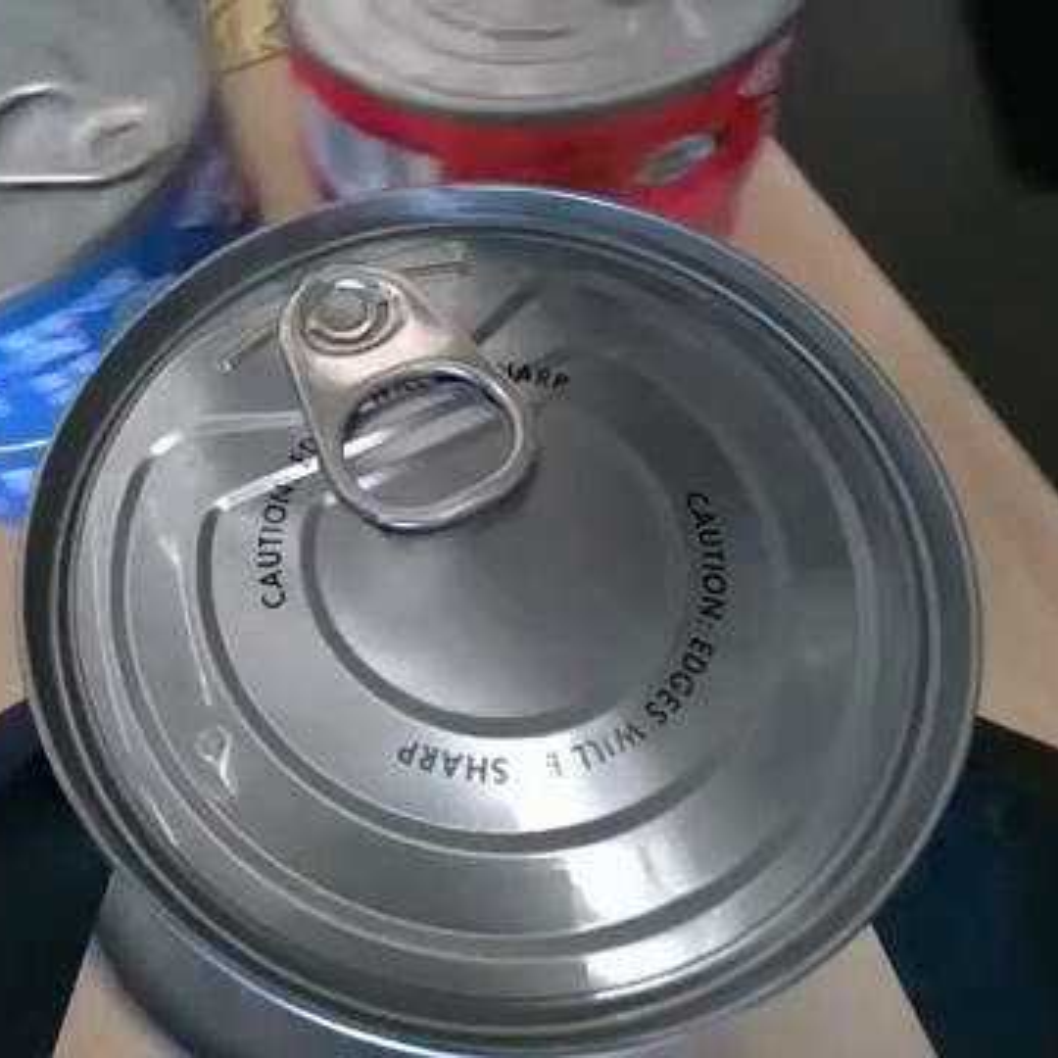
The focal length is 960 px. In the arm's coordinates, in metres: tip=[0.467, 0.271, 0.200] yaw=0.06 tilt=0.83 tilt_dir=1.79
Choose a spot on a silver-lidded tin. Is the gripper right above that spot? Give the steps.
Silver-lidded tin: at (501, 592)
Spot straight below the gripper: (478, 703)
Gap right in the image ≈ 0.005 m
Gap up in the image ≈ 0.000 m
Image right, in the arm's axes = (cos(yaw), sin(yaw)) = (cos(0.06), sin(0.06)) = (0.998, 0.060)
Image up, in the arm's axes = (-sin(yaw), cos(yaw)) = (-0.060, 0.998)
Move = gap right × image right + gap up × image up = 0.005 × (0.998, 0.060) + 0.000 × (-0.060, 0.998) = (0.005, 0.000) m
Target = tip + move = (0.467, 0.271) + (0.005, 0.000) = (0.472, 0.271) m
Length of the move = √(0.005² + 0.000²) = 0.005 m
Lined up (within 0.02 m)? 0.005 < 0.02, so yes
